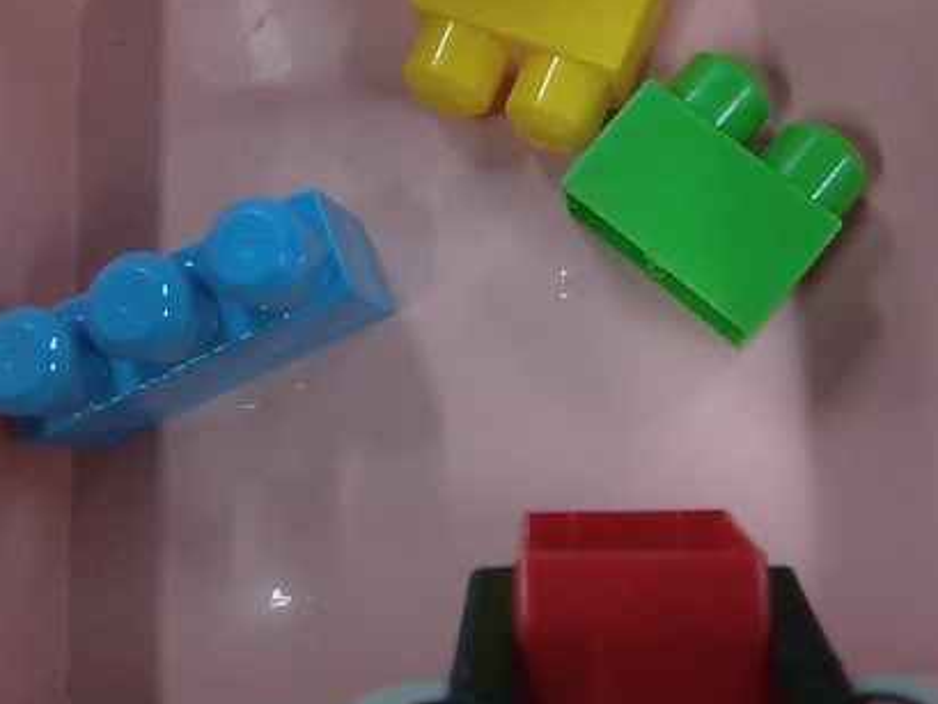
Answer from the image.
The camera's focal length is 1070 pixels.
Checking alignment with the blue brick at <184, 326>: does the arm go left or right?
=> left
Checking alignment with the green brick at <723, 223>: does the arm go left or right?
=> right
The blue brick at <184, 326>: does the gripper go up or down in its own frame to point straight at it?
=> up
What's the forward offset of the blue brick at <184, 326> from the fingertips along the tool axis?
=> 9.9 centimetres
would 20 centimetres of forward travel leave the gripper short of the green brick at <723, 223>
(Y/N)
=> N
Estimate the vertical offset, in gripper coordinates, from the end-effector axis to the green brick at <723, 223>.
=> up by 5.1 centimetres
